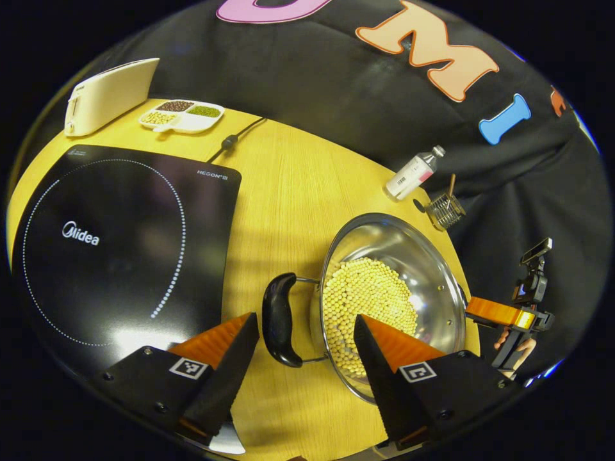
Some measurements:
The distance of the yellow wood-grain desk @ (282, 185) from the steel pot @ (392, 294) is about 0.245 metres.
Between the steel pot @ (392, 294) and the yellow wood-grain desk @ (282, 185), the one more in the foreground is the steel pot.
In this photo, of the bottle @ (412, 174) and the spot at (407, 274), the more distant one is the bottle @ (412, 174).
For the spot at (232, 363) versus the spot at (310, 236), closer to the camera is the spot at (232, 363).
